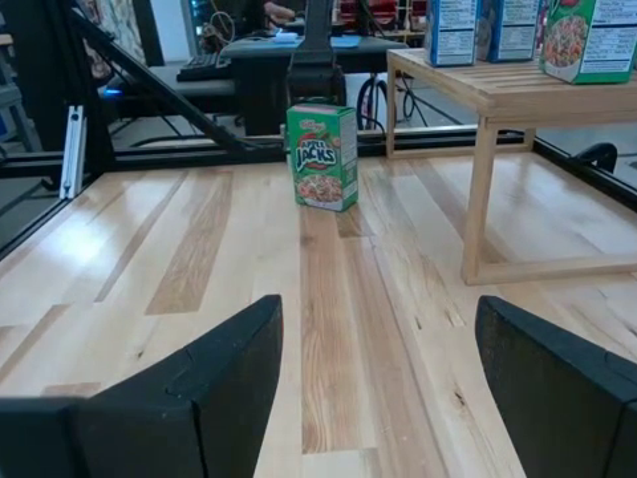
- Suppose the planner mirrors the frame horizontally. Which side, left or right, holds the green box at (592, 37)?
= left
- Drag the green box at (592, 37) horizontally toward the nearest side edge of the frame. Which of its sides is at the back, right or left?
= left
